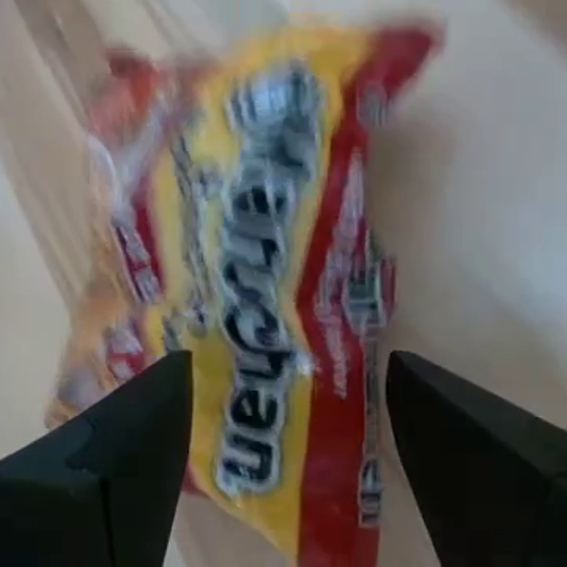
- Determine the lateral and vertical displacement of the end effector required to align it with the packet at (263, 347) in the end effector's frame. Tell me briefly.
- Approximately 0.6 cm to the left and 0.3 cm up.
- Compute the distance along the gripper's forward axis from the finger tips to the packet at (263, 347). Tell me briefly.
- 0.7 cm forward.
